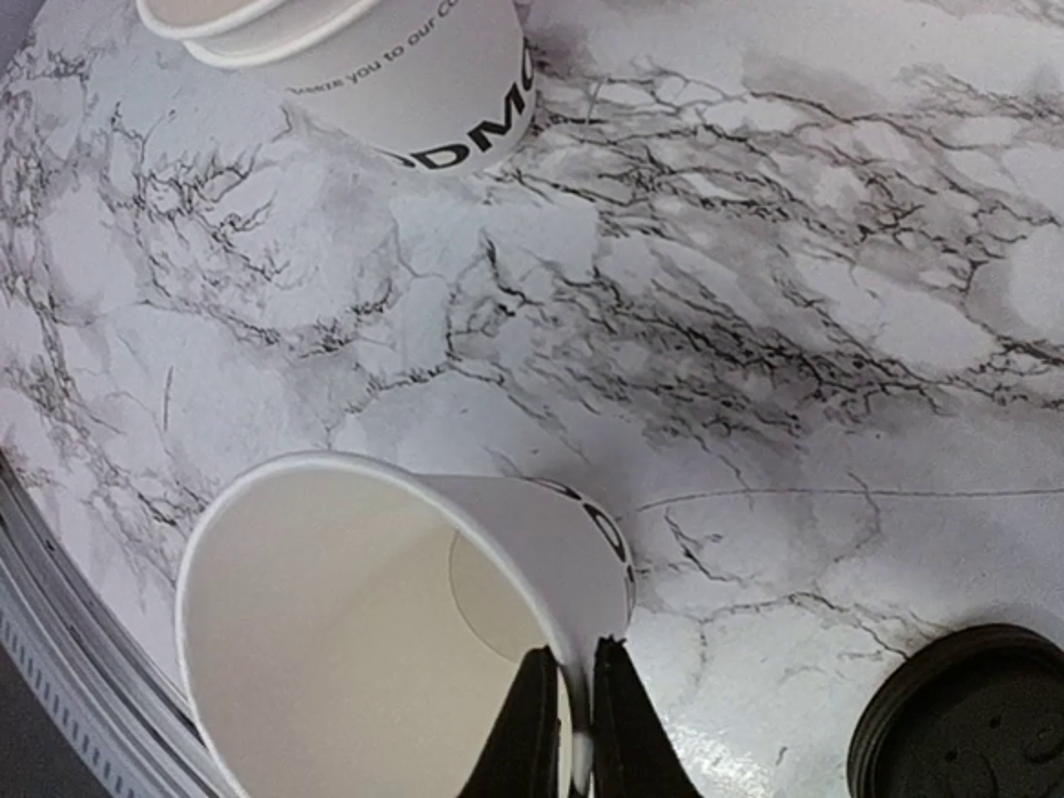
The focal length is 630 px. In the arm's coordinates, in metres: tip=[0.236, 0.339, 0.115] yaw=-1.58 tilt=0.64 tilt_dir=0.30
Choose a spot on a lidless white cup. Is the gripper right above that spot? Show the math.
Lidless white cup: pixel (383, 24)
Spot straight below the gripper: (575, 673)
Gap right in the picture ≈ -0.042 m
Gap up in the picture ≈ 0.130 m
Picture right, in the arm's axes = (cos(yaw), sin(yaw)) = (cos(-1.58), sin(-1.58)) = (-0.009, -1.000)
Picture up, in the arm's axes = (-sin(yaw), cos(yaw)) = (1.000, -0.009)
Move = gap right × picture right + gap up × picture up = -0.042 × (-0.009, -1.000) + 0.130 × (1.000, -0.009) = (0.130, 0.041) m
Goal = tip + move = (0.236, 0.339) + (0.130, 0.041) = (0.366, 0.380) m
Length of the move = √(0.130² + 0.041²) = 0.136 m
Lined up (within 0.02 m)? 0.136 ≥ 0.02, so no
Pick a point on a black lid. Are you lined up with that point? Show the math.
Black lid: pixel (981, 716)
Spot straight below the gripper: (575, 673)
Gap right in the picture ≈ 0.112 m
Gap up in the picture ≈ -0.055 m
Picture right, in the arm's axes = (cos(yaw), sin(yaw)) = (cos(-1.58), sin(-1.58)) = (-0.009, -1.000)
Picture up, in the arm's axes = (-sin(yaw), cos(yaw)) = (1.000, -0.009)
Move = gap right × picture right + gap up × picture up = 0.112 × (-0.009, -1.000) + (-0.055) × (1.000, -0.009) = (-0.056, -0.112) m
Goal = tip + move = (0.236, 0.339) + (-0.056, -0.112) = (0.180, 0.227) m
Length of the move = √((-0.056)² + (-0.112)²) = 0.125 m
Lined up (within 0.02 m)? 0.125 ≥ 0.02, so no
